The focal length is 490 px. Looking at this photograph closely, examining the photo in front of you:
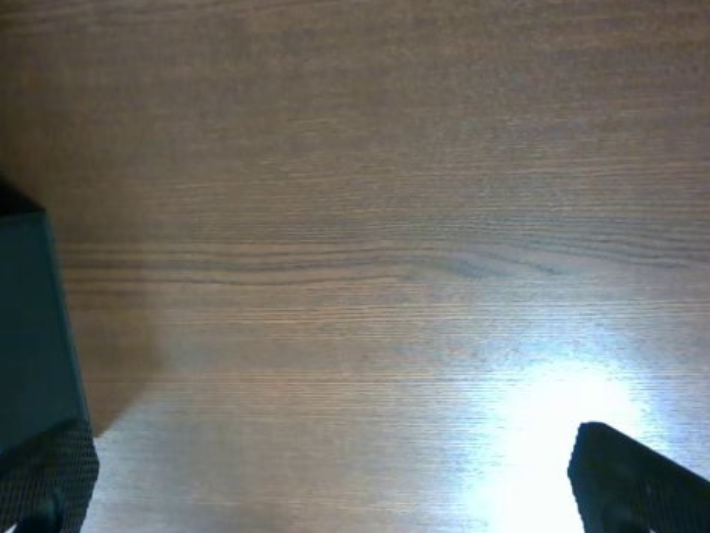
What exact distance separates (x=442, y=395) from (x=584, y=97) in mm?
211

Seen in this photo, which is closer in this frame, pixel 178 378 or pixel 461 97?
pixel 461 97

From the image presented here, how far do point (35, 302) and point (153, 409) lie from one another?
0.113 meters

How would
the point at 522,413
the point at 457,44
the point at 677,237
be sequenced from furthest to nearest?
1. the point at 522,413
2. the point at 677,237
3. the point at 457,44

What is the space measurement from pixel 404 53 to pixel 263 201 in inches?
4.94

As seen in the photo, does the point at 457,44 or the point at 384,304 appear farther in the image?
the point at 384,304

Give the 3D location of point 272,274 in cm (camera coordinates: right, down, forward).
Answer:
(-5.6, 0.5, 33.1)

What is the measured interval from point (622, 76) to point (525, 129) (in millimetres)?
61

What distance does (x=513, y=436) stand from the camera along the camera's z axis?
35.4 cm

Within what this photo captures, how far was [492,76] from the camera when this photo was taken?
29.6cm

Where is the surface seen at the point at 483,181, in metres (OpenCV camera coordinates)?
(0.080, -0.053, 0.312)

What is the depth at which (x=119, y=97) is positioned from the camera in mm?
307

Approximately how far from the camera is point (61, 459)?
0.266 ft

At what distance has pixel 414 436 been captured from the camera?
1.174 ft

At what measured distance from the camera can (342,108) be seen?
0.997ft

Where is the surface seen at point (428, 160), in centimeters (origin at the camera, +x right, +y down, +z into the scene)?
(4.5, -6.6, 31.0)

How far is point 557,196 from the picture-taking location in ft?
1.024

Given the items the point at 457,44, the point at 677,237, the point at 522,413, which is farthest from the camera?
the point at 522,413

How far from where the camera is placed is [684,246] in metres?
0.317

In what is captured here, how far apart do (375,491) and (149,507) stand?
0.181 metres

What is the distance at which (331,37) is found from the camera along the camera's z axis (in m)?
0.294

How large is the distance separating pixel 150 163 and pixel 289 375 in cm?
17.3

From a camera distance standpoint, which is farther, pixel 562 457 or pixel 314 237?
pixel 562 457
